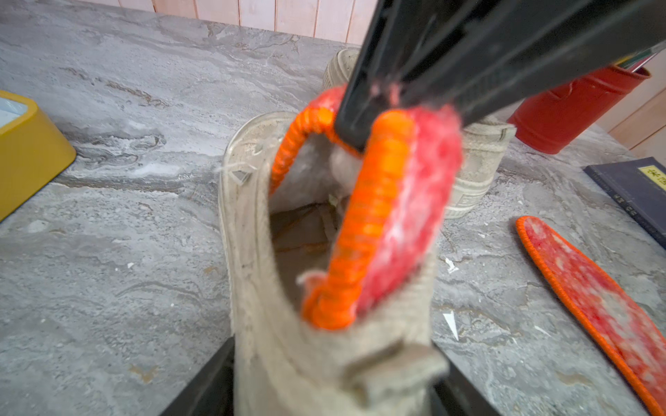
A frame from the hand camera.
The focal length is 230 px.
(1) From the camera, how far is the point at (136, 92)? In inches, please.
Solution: Roughly 10.0 in from the viewpoint.
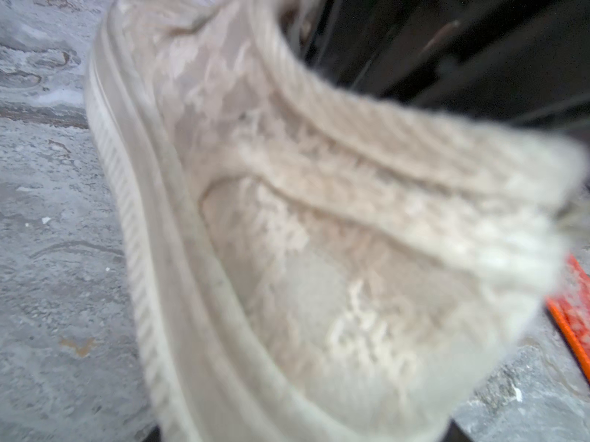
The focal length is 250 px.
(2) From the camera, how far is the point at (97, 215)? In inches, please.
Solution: Roughly 5.7 in from the viewpoint.
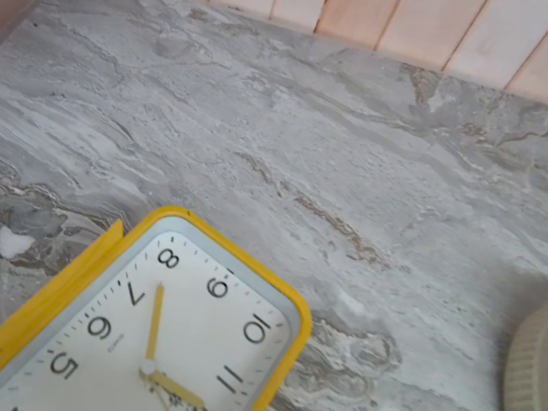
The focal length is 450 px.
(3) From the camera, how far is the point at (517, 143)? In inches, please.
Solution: Roughly 16.7 in from the viewpoint.
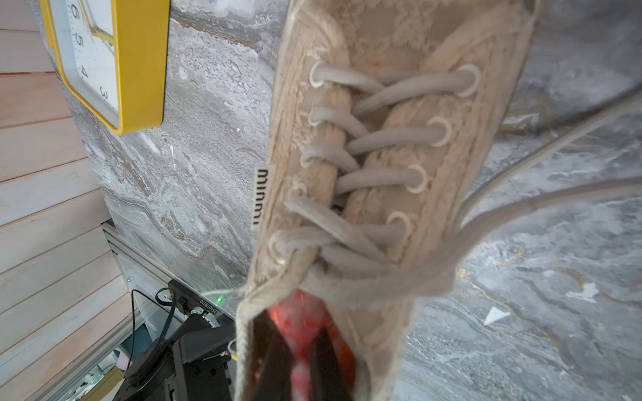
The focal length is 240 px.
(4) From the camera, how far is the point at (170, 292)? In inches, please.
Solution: Roughly 16.3 in from the viewpoint.
